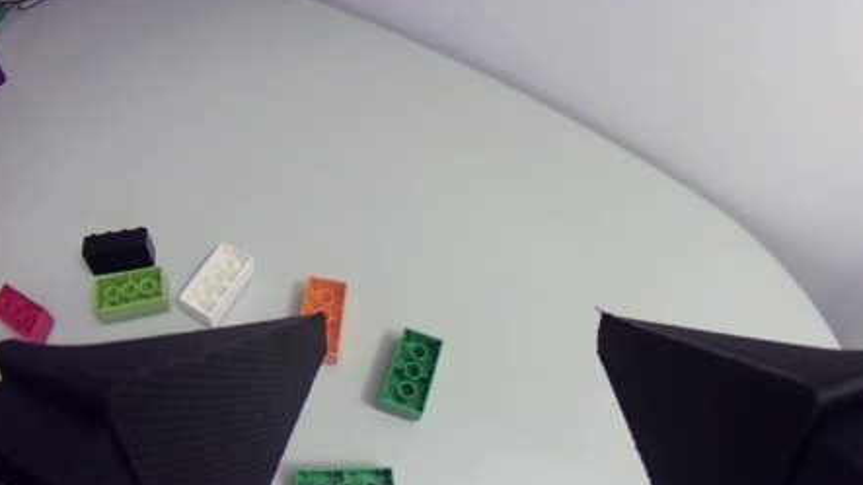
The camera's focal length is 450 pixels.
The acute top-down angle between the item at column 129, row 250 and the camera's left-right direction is 20°.
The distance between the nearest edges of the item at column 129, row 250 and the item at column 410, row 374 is 208 mm.
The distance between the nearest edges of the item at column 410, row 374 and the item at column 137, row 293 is 174 mm.
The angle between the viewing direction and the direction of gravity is 41°.
